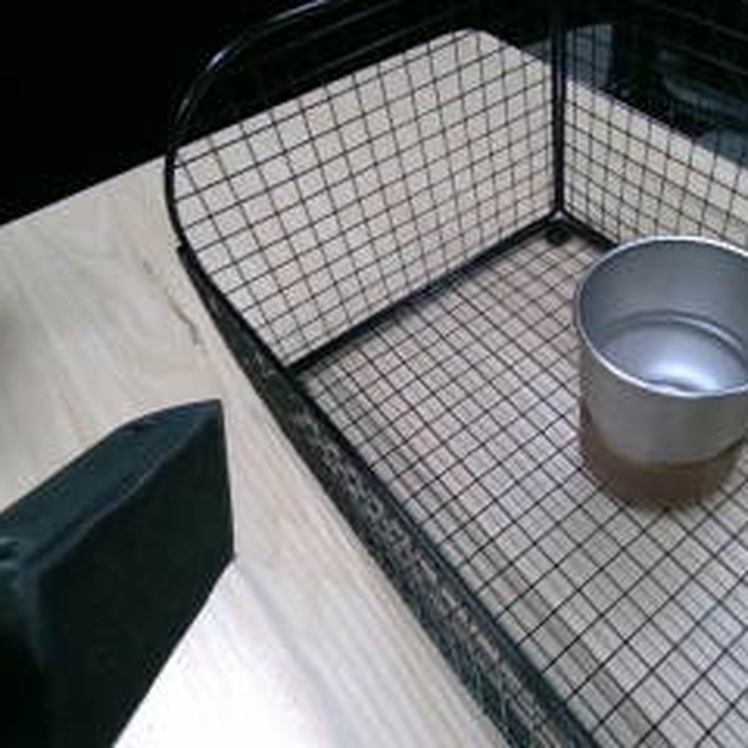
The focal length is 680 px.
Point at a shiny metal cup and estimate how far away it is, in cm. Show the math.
Position in the image: (687, 313)
Opposite edges: (688, 238), (688, 462)
Apparent span = 462 - 238 = 224 px
Actual span ≈ 8.6 cm
Distance = focal length × actual span / apparent span = 680 × 8.6 / 224 = 26.1 cm
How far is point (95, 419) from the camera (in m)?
0.348
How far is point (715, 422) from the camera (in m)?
0.227
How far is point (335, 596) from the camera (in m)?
0.278
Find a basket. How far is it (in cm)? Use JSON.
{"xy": [412, 369], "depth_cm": 34.8}
